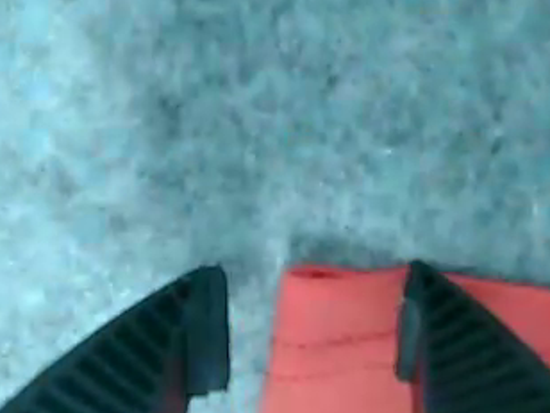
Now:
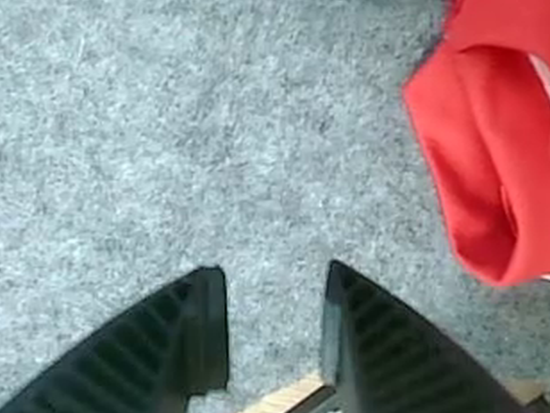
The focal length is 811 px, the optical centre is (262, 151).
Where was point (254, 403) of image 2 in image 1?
out of view
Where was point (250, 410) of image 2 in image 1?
out of view
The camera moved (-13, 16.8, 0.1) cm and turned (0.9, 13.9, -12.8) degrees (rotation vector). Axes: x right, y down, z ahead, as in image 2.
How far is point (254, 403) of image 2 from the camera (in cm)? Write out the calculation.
Match in image 1: out of view, so can't triangulate
Depth ≈ 19.9 cm
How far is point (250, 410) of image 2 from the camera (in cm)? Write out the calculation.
Match in image 1: out of view, so can't triangulate
Depth ≈ 20.1 cm
